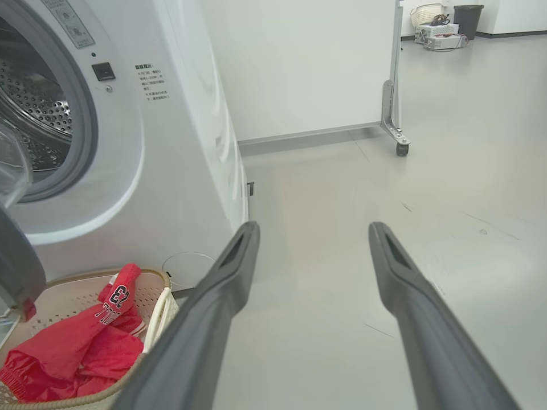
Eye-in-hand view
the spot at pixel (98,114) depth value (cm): 38.9
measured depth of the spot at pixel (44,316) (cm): 52.0
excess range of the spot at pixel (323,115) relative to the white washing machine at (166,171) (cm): 59.8
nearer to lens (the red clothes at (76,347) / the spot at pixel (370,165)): red clothes at (76,347)
